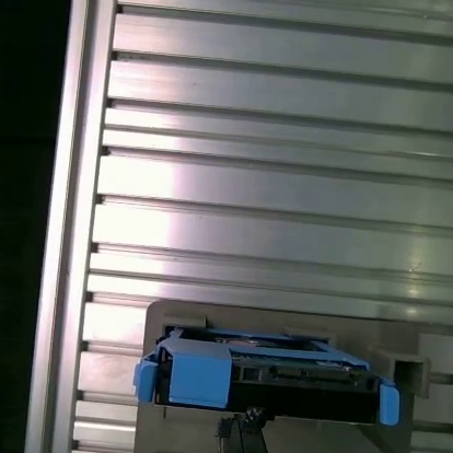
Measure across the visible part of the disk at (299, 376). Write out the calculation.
True span ≈ 11.3 cm
Endpoints: (138, 362), (396, 386)
Apparent span = √((396 − 138)² + (386 − 362)²) = 259 px
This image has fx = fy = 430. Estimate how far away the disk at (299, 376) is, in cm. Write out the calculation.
Distance from the camera = focal length × true span ÷ apparent span = 430 × 11.3 ÷ 259 = 18.8 cm
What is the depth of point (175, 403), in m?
0.191
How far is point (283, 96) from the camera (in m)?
0.352
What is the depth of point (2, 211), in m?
1.155
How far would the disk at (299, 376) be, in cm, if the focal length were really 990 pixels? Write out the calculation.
Distance from the camera = focal length × true span ÷ apparent span = 990 × 11.3 ÷ 259 = 43.2 cm
